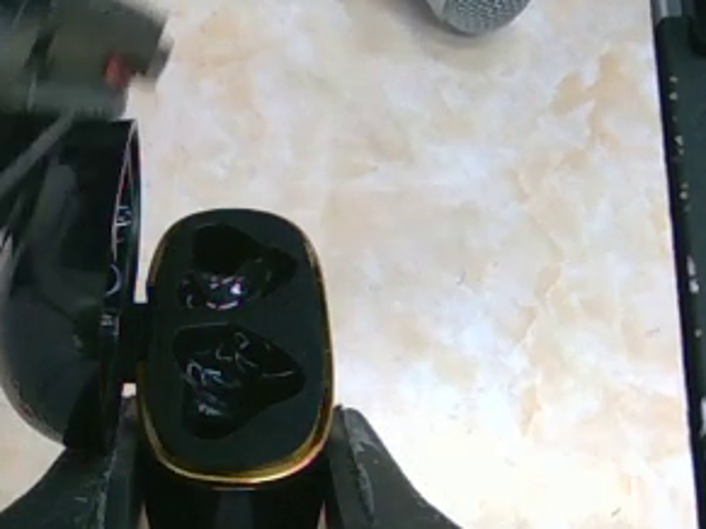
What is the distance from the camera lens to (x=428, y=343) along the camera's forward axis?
0.42 m

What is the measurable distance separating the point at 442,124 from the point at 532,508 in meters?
0.17

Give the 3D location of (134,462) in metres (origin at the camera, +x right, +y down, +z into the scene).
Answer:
(-0.025, 0.022, 0.116)

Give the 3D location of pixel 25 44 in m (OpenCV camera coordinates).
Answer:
(-0.060, -0.040, 0.188)

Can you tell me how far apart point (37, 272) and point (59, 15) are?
10.2cm

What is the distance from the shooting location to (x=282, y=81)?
470mm

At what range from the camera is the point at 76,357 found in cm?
10.8

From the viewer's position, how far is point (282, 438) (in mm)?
115

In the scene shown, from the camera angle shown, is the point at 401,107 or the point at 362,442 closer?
the point at 362,442

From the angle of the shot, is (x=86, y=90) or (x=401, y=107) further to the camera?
(x=401, y=107)

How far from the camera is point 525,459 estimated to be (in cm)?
40.5

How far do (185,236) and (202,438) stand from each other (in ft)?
0.11

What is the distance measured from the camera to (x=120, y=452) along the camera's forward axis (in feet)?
0.38

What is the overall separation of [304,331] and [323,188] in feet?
1.06

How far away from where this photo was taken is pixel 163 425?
114 mm

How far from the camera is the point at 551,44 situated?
1.682ft

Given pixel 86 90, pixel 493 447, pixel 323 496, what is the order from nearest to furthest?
pixel 323 496 → pixel 86 90 → pixel 493 447

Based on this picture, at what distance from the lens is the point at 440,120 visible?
477mm

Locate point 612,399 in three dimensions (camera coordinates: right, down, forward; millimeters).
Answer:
(101, 53, 426)

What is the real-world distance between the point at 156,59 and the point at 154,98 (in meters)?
0.21

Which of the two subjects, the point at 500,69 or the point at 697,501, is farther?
the point at 500,69

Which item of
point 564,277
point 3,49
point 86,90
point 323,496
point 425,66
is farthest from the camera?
point 425,66

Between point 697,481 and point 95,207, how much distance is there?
353 millimetres
